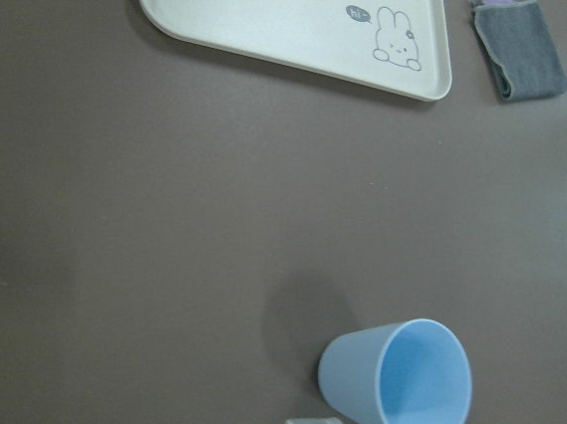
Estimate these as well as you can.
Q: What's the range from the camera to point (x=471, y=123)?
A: That's 19.8 inches.
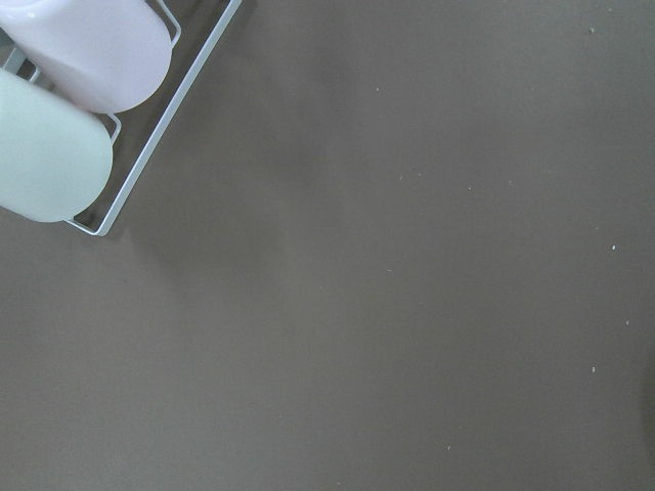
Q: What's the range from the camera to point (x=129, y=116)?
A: That's 14.8 inches.
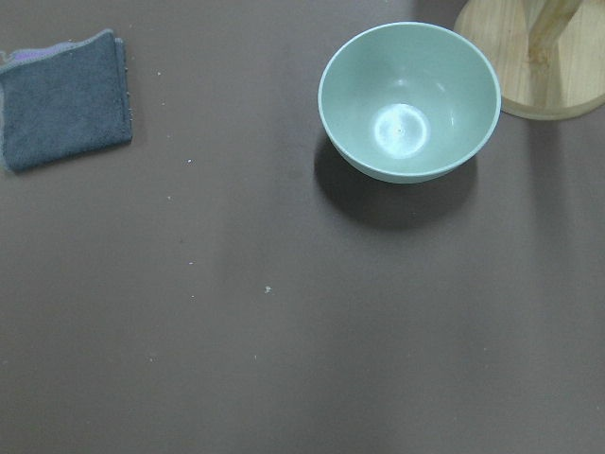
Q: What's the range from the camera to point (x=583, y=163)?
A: That's 14.0 inches.
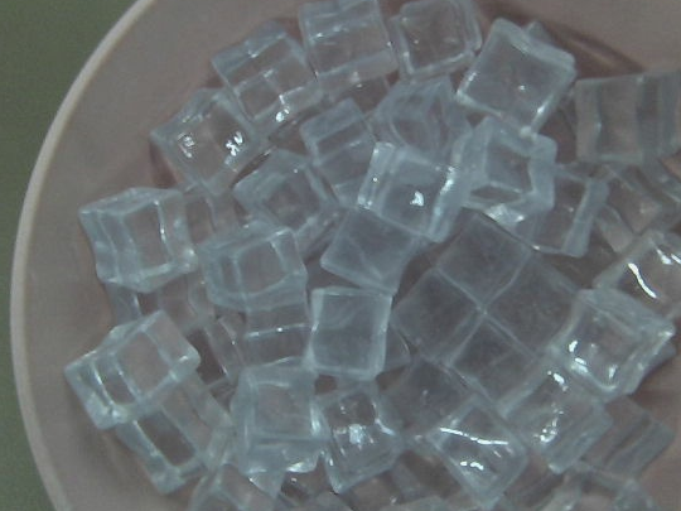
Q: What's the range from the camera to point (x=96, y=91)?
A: That's 6.0 inches.
